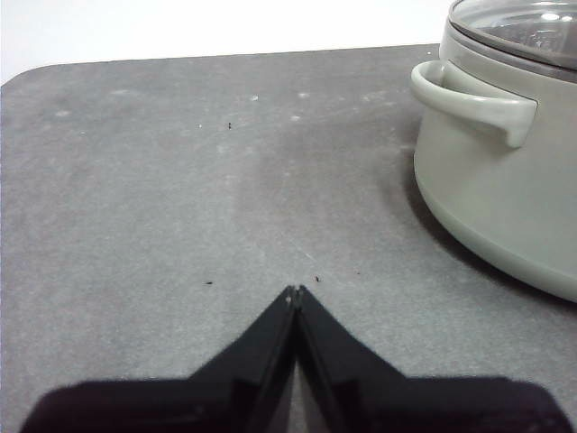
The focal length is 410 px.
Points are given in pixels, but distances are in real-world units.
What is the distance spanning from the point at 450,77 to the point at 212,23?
519 mm

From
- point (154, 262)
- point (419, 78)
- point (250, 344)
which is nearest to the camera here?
point (250, 344)

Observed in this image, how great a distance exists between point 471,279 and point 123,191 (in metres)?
0.286

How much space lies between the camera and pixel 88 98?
1.761 ft

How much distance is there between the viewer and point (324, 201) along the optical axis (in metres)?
0.340

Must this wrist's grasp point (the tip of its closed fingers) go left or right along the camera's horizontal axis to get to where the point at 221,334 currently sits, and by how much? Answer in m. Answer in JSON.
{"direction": "left", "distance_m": 0.044}

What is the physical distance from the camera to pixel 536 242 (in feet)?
0.719

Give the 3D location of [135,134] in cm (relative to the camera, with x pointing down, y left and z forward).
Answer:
(-9.0, 17.4, 44.8)

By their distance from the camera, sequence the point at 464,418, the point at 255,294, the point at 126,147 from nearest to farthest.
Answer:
the point at 464,418 → the point at 255,294 → the point at 126,147

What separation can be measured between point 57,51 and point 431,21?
61.0cm

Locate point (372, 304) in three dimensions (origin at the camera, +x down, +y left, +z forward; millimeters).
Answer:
(54, -48, 252)

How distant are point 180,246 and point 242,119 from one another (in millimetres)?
224

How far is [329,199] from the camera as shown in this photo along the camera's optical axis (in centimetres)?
34.3

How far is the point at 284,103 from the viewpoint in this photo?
51.0 centimetres

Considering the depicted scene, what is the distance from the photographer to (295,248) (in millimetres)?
294

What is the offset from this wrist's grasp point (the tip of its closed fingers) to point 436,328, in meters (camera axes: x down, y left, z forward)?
(0.035, -0.081, 0.114)

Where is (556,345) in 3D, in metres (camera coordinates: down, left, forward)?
(0.071, -0.144, 0.226)

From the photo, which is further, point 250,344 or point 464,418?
point 250,344

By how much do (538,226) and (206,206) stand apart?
23.6 centimetres

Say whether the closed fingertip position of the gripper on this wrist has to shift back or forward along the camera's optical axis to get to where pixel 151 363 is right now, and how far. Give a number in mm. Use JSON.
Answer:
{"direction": "forward", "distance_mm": 100}

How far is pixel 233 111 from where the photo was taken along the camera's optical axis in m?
0.493

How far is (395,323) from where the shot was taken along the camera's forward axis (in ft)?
0.789

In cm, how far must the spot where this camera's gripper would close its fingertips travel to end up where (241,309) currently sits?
13.5

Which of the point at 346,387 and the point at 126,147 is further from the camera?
the point at 126,147

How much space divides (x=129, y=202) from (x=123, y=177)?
4.5 centimetres

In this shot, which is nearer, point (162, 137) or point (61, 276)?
point (61, 276)

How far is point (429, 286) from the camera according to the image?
0.263 meters
